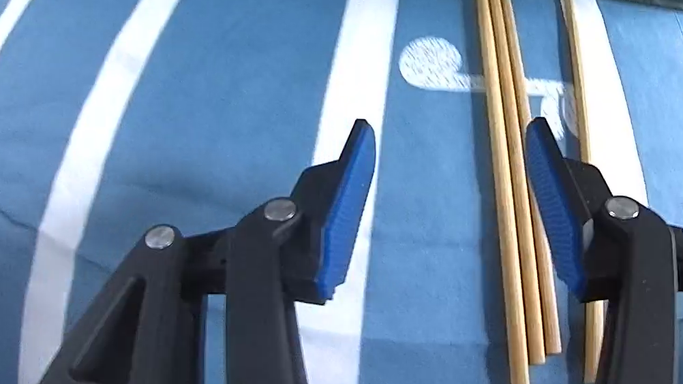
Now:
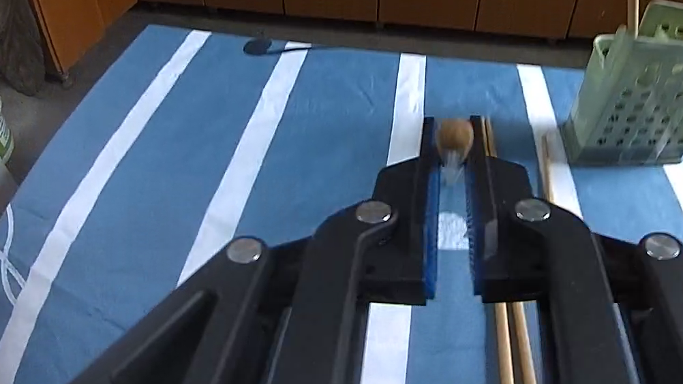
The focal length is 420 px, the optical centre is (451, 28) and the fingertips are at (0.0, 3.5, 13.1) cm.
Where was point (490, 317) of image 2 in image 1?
[488, 196]
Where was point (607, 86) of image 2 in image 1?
out of view
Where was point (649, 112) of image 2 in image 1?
out of view
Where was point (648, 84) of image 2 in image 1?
out of view
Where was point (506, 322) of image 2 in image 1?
[511, 206]
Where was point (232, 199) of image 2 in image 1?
[149, 21]
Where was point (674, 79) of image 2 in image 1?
out of view
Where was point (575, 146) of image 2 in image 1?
out of view
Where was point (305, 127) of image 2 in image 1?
out of view
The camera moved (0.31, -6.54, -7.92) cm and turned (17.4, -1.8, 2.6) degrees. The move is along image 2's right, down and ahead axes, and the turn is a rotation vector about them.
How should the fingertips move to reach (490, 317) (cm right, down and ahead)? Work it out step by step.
In image 1: (488, 196)
Lens distortion: too large to triangulate
Estimated depth ~ 21.9 cm
Right of the camera ~ 2.4 cm
Down from the camera ~ 18.3 cm
Offset = (right, down, depth) - fingertips = (2.4, 18.3, 21.9) - (0.0, 3.5, 13.1) = (2.4, 14.8, 8.8) cm
Is that point where the fingertips would close? no
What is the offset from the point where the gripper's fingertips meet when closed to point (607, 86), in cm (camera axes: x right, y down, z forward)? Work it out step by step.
In image 1: out of view, so can't triangulate
Estimated depth ~ 30.0 cm
Right of the camera ~ 11.8 cm
Down from the camera ~ 4.4 cm
Offset = (right, down, depth) - fingertips = (11.8, 4.4, 30.0) - (0.0, 3.5, 13.1) = (11.8, 0.9, 16.9) cm
Is that point where the fingertips would close? no
